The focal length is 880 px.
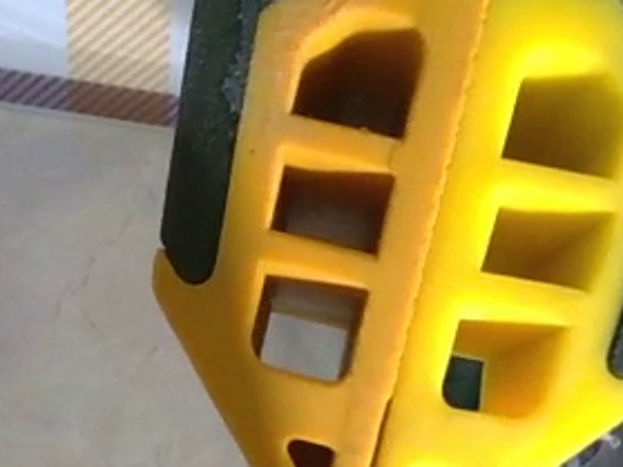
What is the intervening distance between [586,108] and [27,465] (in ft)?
1.40

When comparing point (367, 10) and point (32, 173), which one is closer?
point (367, 10)

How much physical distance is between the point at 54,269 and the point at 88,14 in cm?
26.9

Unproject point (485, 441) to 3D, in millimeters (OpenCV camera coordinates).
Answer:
(17, 21, 86)

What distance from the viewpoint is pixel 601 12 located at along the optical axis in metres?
0.08

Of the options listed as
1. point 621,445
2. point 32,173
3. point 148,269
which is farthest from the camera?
point 32,173

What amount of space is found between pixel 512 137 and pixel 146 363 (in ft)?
1.48

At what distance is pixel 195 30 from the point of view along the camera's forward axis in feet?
0.27

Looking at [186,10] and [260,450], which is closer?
[260,450]

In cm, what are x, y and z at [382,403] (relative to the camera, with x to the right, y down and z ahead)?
(0.7, 1.7, 8.4)

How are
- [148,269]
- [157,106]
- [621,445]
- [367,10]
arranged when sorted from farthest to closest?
[157,106]
[148,269]
[621,445]
[367,10]

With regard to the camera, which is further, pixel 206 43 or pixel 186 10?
pixel 186 10

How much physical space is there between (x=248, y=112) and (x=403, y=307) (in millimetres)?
23

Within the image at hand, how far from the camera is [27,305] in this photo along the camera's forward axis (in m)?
0.54

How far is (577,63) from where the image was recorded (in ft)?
0.27

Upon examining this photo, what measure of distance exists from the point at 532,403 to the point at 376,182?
0.088ft

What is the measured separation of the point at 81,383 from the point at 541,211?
1.478 ft

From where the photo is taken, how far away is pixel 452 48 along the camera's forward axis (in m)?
0.08

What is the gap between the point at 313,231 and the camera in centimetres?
8.7

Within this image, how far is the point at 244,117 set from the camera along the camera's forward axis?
0.08 meters

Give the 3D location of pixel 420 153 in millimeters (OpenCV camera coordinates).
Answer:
(10, -7, 81)

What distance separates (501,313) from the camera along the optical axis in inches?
3.28

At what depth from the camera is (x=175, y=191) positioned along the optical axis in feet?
0.27
